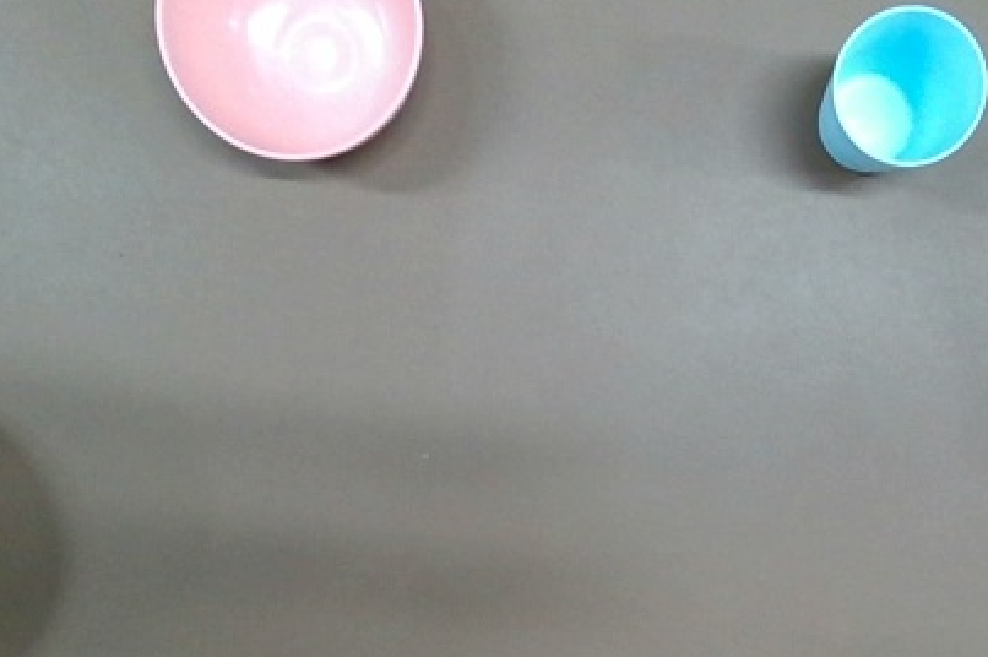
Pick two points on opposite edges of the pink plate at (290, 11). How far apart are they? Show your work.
Actual size ≈ 13.4 cm
Edges: (158, 22), (422, 22)
Size in the image = 422 - 158 = 264 px
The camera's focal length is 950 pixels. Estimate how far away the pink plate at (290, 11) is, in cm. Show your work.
Depth = focal length * actual size / size in the image = 950 * 13.4 / 264 = 48.2 cm
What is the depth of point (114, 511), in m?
0.559
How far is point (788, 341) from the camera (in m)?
0.554
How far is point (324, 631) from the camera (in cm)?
57.0
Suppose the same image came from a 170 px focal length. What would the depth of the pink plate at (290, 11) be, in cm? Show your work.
Depth = focal length * actual size / size in the image = 170 * 13.4 / 264 = 8.6 cm
